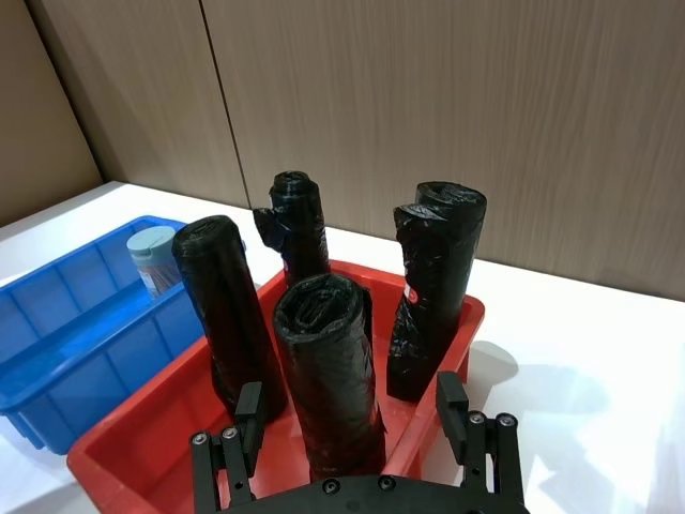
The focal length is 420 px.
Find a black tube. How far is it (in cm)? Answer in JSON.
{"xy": [329, 369], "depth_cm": 18.0}
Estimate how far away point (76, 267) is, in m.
0.45
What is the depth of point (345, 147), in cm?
51.8
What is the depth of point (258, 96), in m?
0.55
